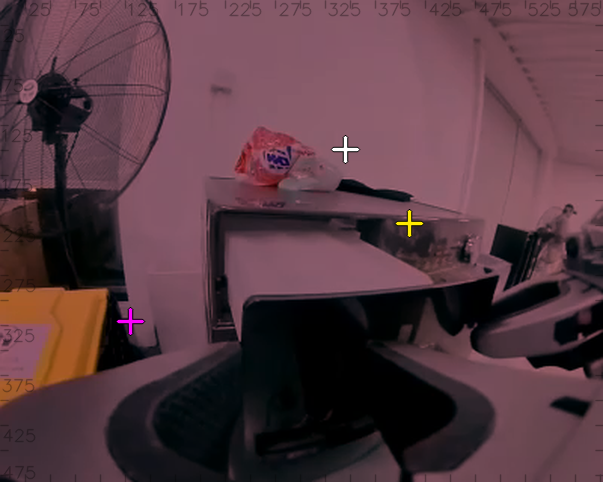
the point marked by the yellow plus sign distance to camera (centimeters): 31.2
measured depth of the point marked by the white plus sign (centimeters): 110.7
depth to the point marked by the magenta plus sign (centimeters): 107.8
